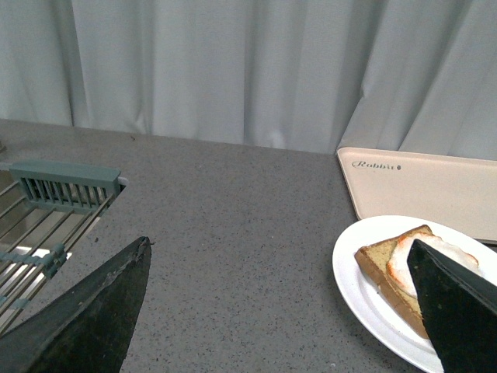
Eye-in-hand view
### Which answer, left or right, is the true side of the gripper where the egg near (397,270) sits in the camera view?
Right

### Looking at a transparency of this image from its reverse side, is the plate near (368,305) to the left or right?
Left

